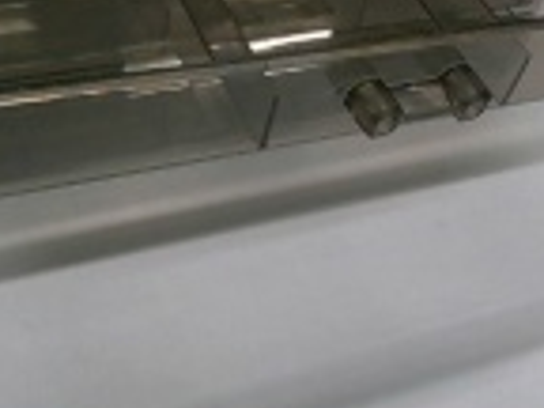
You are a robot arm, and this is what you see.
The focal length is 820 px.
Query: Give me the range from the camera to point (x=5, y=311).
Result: ~23.3 cm
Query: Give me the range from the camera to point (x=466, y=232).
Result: ~28.4 cm
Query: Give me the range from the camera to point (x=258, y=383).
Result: ~23.2 cm
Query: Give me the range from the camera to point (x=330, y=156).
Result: ~29.7 cm
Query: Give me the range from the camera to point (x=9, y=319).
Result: ~23.2 cm
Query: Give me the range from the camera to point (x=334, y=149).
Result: ~30.1 cm
